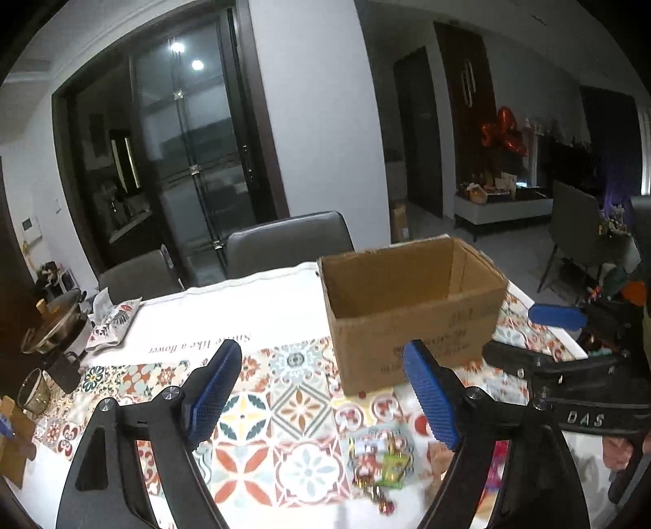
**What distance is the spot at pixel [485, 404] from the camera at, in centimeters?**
Somewhere near 6.6 centimeters.

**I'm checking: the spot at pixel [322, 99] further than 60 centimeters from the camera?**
yes

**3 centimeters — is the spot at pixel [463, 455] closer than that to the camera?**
no

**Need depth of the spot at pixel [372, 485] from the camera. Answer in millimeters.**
210 millimeters.

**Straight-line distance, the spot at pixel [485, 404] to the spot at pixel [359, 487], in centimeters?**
Roughly 24.7 centimeters.

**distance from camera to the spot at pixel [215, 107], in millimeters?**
That's 1088 millimeters.

